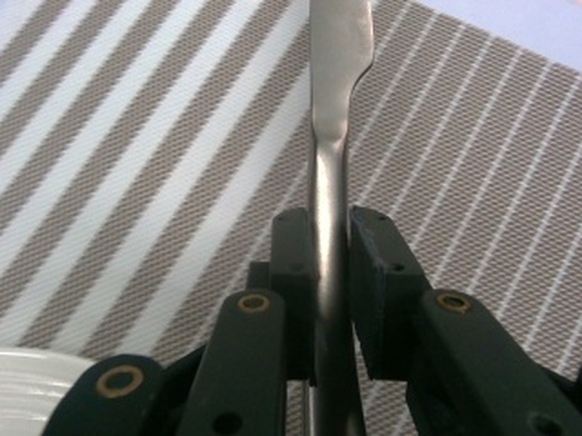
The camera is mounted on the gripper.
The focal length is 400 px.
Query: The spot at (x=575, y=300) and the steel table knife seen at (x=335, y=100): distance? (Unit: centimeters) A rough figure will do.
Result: 12 cm
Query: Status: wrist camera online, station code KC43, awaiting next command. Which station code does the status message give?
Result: KC43
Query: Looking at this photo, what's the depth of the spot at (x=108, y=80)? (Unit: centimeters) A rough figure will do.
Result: 17 cm
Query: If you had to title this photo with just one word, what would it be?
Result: Knife
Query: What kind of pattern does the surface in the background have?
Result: It has diagonal stripes in pale white and woven greyish brown, some wide and some thin.
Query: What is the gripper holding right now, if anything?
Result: It is holding a metal table knife by the handle.
